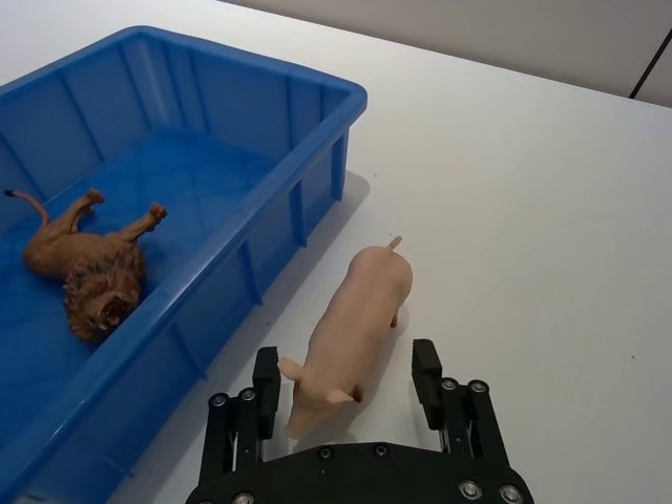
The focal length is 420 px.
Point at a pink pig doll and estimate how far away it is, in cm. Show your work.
Location: (363, 310)
Endpoints: (287, 426), (406, 260)
Apparent size = √((406 − 287)² + (426 − 260)²) = 204 px
Physical size ≈ 8.2 cm
Depth = focal length × physical size / apparent size = 420 × 8.2 / 204 = 16.9 cm
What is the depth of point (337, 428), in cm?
17.9
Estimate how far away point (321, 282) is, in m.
0.229
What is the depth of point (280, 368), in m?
0.158
